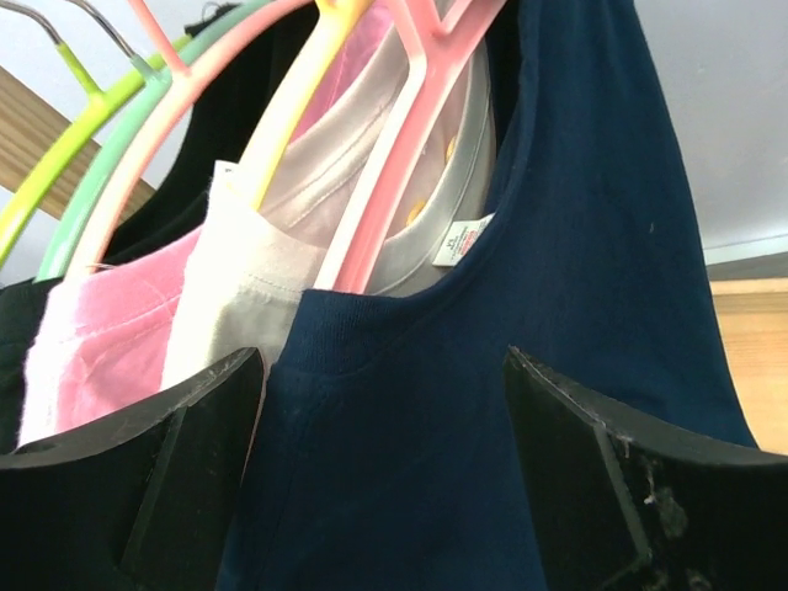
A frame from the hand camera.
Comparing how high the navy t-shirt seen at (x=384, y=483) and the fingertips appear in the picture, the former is lower.
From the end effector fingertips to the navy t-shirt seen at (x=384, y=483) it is 4.8 centimetres.
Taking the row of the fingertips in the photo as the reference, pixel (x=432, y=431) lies below it.
